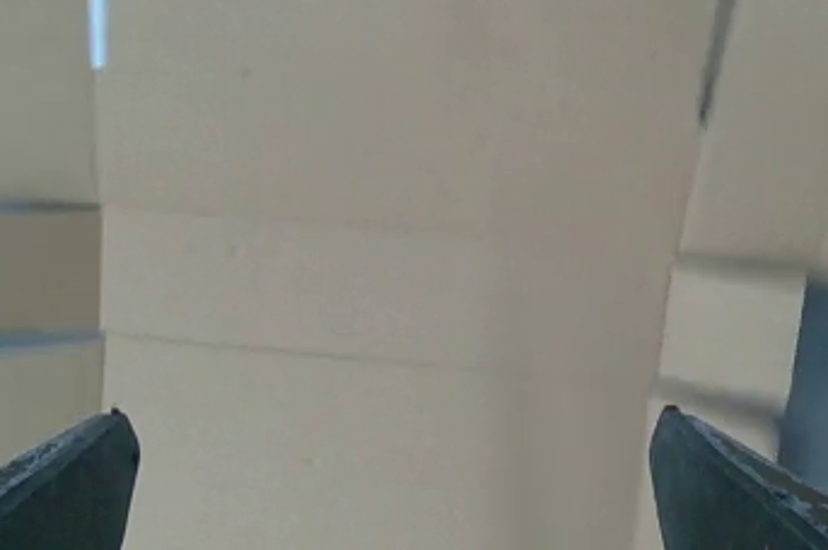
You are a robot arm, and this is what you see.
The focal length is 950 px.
sideways offset of the paper box at (503, 18) from fingertips: 3.8 centimeters right
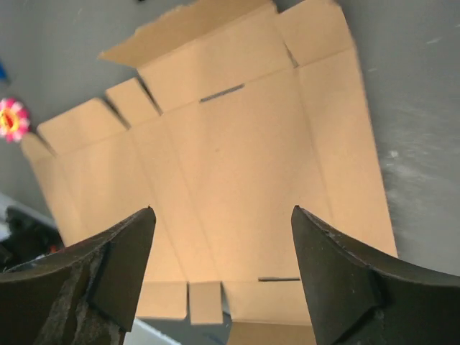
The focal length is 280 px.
sideways offset of the paper box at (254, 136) from fingertips: 3.4 centimeters right
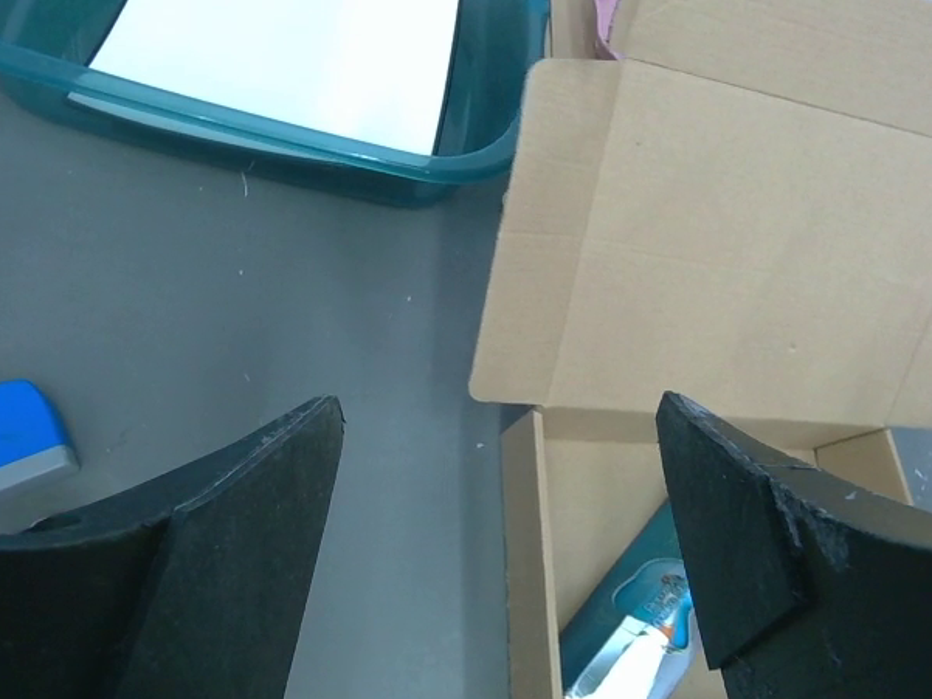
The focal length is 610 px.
sideways offset of the teal bin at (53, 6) from fingertips: 28.7 centimeters left
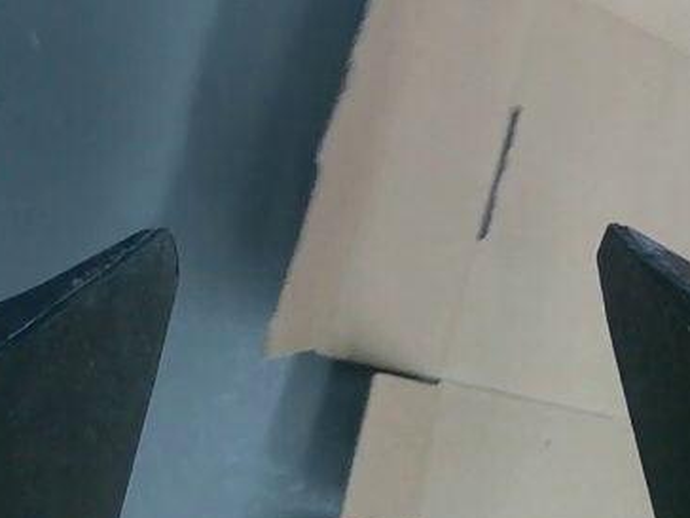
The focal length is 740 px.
sideways offset of the box at (645, 74) from fingertips: 12.6 centimeters right
